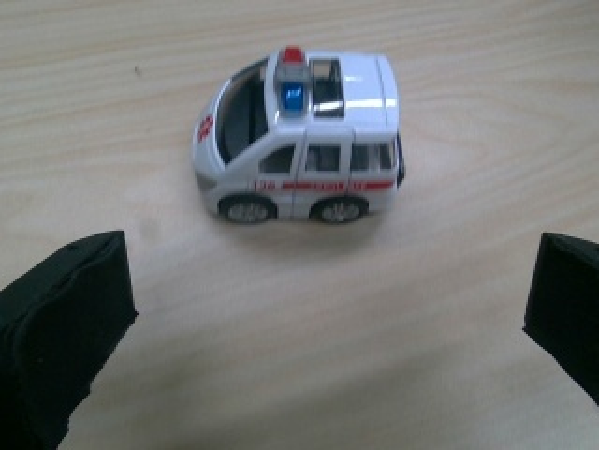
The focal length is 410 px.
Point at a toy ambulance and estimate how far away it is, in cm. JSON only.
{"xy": [302, 137], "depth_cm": 10.2}
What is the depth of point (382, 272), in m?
0.125
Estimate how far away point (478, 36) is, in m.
0.176
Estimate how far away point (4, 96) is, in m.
0.148
